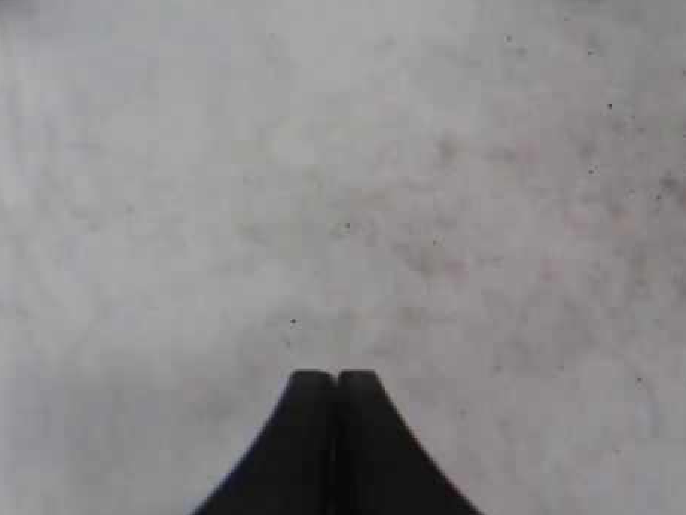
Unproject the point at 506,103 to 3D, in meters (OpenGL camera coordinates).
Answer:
(0.063, 0.060, -0.284)

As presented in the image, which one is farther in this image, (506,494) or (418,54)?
(418,54)

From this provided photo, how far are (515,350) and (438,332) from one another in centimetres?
2.8

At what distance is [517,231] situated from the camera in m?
0.27

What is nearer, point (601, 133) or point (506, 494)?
point (506, 494)

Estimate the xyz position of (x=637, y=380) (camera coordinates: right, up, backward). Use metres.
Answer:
(0.101, -0.042, -0.259)

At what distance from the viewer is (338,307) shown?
237 millimetres

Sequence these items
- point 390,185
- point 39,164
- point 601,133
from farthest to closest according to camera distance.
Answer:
point 601,133 → point 390,185 → point 39,164

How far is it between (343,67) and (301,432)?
0.20 meters

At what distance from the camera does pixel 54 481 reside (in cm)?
19.8

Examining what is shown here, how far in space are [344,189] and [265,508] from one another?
18.1cm

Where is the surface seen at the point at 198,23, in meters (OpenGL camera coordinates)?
(-0.051, 0.083, -0.256)

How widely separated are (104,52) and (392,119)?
102 mm

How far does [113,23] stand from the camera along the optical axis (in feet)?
0.81

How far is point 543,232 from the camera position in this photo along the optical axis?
26.8cm

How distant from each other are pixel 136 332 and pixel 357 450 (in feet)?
0.46

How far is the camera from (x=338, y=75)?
0.27 m

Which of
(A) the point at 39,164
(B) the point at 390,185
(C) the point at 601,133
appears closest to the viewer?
(A) the point at 39,164

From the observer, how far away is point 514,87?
287mm

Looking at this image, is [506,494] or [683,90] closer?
[506,494]

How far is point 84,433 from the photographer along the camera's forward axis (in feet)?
0.67

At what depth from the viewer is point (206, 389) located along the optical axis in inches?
8.52

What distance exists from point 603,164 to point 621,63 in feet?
0.17
